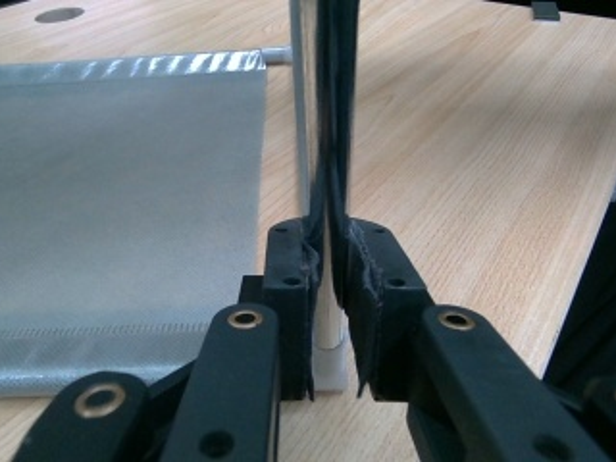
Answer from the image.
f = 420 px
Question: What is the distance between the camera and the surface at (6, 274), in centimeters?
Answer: Measured from the camera, the surface at (6, 274) is 17.3 cm away.

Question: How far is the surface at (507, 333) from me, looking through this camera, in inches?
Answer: The range from the camera to the surface at (507, 333) is 6.0 in.

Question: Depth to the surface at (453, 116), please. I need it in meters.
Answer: Relative to the camera, the surface at (453, 116) sits at a depth of 0.264 m.

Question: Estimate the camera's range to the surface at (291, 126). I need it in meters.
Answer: The range from the camera to the surface at (291, 126) is 0.258 m.

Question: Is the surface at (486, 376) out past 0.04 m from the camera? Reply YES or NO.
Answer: YES

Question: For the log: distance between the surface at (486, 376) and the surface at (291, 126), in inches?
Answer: A straight line from the surface at (486, 376) to the surface at (291, 126) would be 8.6 in long.

